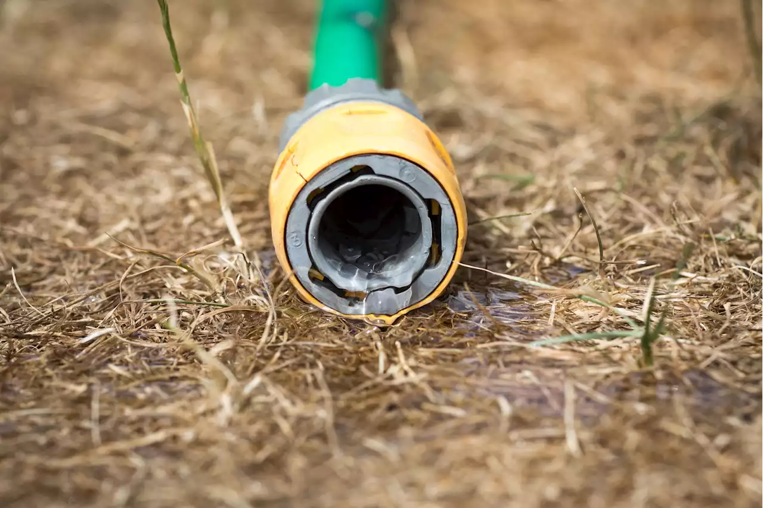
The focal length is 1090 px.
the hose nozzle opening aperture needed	2.1 cm
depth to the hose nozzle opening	19.6 cm
